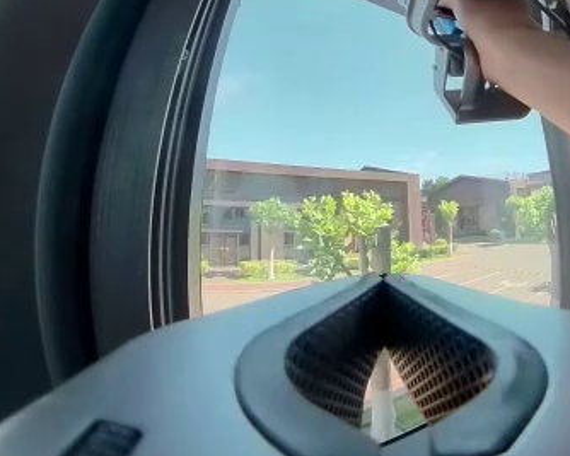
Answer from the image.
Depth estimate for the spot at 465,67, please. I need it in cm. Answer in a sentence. From where the picture was taken, the spot at 465,67 is about 12.2 cm away.
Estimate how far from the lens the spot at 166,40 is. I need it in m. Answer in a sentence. The spot at 166,40 has a depth from the camera of 0.125 m.
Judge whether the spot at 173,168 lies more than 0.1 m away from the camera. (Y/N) Y
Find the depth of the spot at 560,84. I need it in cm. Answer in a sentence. Relative to the camera, the spot at 560,84 sits at a depth of 6.7 cm.
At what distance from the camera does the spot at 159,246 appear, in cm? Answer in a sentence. The spot at 159,246 is at a depth of 14.9 cm.
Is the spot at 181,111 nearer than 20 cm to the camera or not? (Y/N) Y
